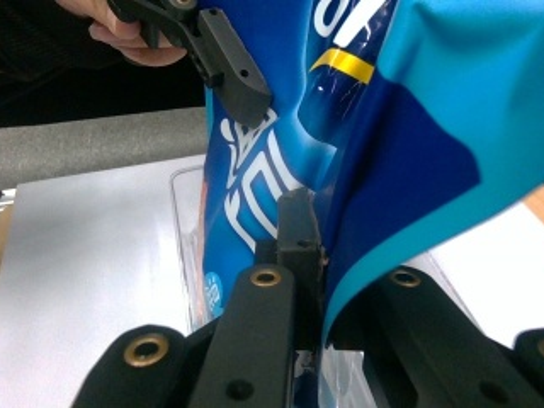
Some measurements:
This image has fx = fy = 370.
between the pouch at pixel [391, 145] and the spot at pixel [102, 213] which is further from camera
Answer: the spot at pixel [102, 213]
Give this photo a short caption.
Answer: Gripper at a blue packet
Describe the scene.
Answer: A shiny packet in shades of blue, with white lettering and a yellow band, fills much of the view. Black jointed gripper parts with brass-coloured fittings reach in from the bottom, and a hand is visible at the top left beside another black mechanical part. White surfaces and some clear plastic can be seen behind.
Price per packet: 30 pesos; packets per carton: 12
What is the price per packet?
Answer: Each packet costs 30 pesos.
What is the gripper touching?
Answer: A blue plastic packet
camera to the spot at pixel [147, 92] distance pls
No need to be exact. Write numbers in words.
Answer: one thousand two hundred ten millimetres
